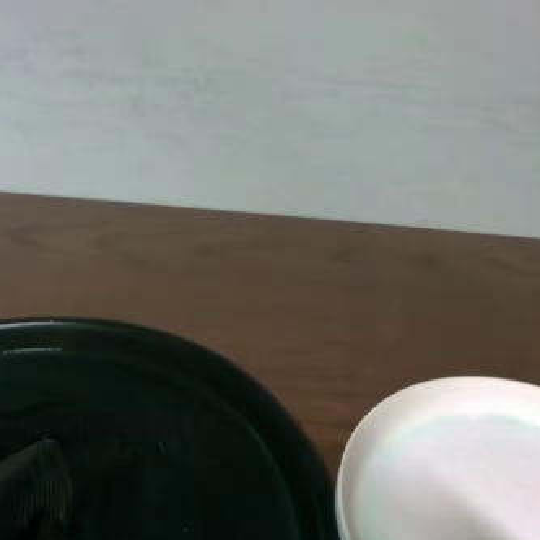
Give me the fingertip distance to the white plate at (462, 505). Report lengths in m. Reply in plain English. About 0.224 m from the white plate.
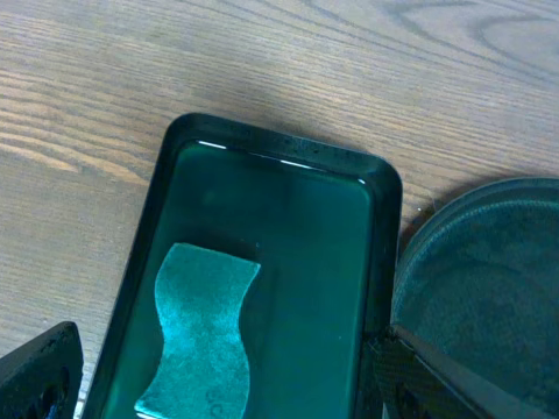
Give me the fingertip distance to the green sponge. Report lengths in m. Reply in plain English. About 0.173 m from the green sponge.
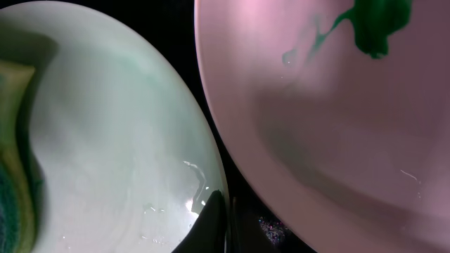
Give me the fingertip distance to the green sponge. Report lengths in m. Reply in plain English. About 0.118 m from the green sponge.
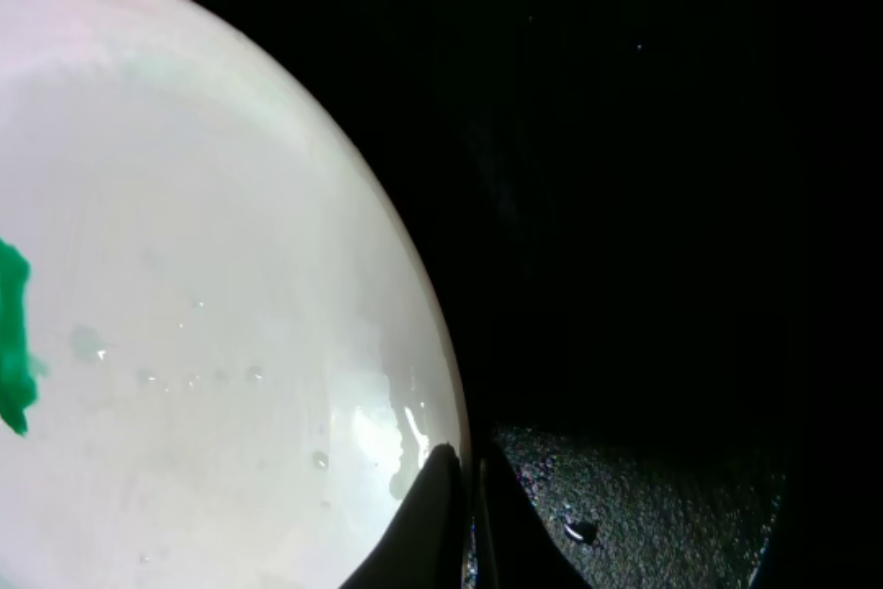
Give me the fingertip distance to the white plate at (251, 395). Report lengths in m. Reply in plain English. About 0.055 m from the white plate.
